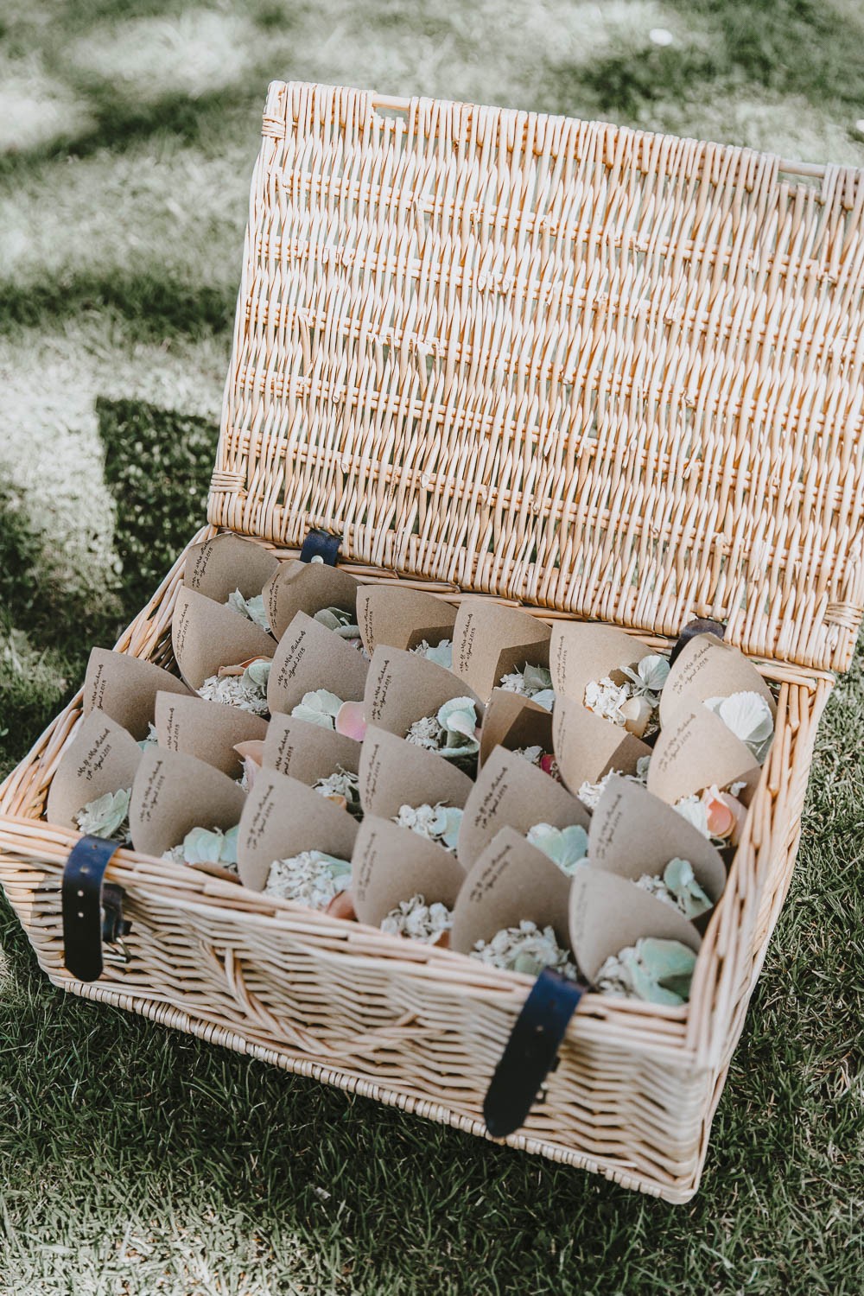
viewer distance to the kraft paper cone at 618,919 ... 97.3 cm.
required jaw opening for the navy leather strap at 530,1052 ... 3.1 cm.
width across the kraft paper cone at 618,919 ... 7.7 cm.
